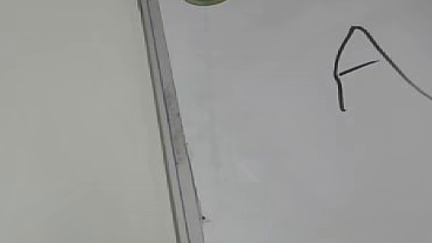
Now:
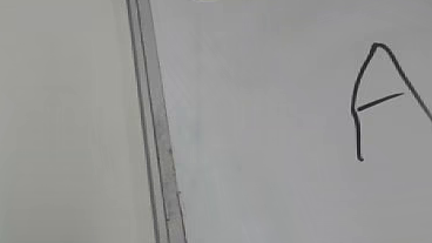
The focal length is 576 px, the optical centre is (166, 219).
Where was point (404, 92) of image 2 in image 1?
[379, 59]
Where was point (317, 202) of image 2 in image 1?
[306, 143]
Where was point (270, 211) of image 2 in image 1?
[265, 152]
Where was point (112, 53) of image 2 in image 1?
[128, 49]
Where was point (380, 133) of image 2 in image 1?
[359, 90]
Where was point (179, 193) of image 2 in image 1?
[186, 143]
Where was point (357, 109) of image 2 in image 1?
[339, 74]
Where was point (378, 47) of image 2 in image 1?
[356, 29]
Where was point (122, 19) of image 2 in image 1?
[137, 24]
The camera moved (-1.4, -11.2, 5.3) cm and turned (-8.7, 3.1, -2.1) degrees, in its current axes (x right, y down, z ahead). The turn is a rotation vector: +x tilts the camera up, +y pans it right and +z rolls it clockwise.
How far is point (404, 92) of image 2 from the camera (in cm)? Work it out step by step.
In image 1: (379, 59)
Lens distortion: small
Corrected for the turn = (379, 59) rotated by (8.7, -3.1, 2.1) degrees = (362, -28)
Parallax in y = -28 − 92 = -120 px
Pixels from centre = -28 − 219 = -247 px
Depth = (focal length × move down − pixels from centre × move ahead) / parallax = (576 × (-11.2) − (-247) × 5.3) / (-120) = (-6451.2 − (-1309.1)) / (-120) = -5142.1 / (-120) = 42.9 cm
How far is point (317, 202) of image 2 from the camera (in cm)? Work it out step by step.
In image 1: (306, 143)
Lens distortion: small
Corrected for the turn = (306, 143) rotated by (8.7, -3.1, 2.1) degrees = (282, 58)
Parallax in y = 58 − 202 = -144 px
Pixels from centre = 58 − 219 = -161 px
Depth = (focal length × move down − pixels from centre × move ahead) / parallax = (576 × (-11.2) − (-161) × 5.3) / (-144) = (-6451.2 − (-853.3)) / (-144) = -5597.9 / (-144) = 38.9 cm
